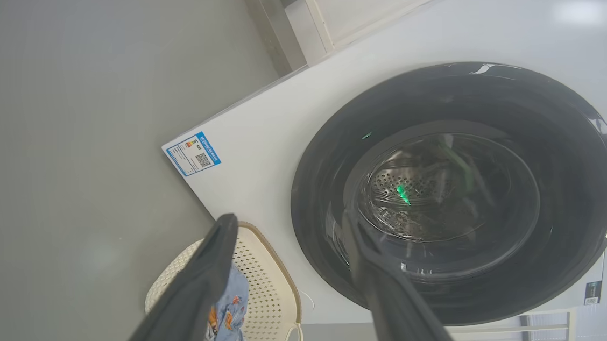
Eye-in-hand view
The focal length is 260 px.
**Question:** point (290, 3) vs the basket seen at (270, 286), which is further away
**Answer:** point (290, 3)

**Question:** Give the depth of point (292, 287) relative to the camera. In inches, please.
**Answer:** 22.4

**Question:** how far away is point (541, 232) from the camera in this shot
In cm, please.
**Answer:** 40.2

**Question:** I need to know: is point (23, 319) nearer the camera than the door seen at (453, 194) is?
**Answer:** yes

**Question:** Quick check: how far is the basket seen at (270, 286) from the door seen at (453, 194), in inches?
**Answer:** 16.1

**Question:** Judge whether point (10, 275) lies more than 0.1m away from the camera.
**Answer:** yes

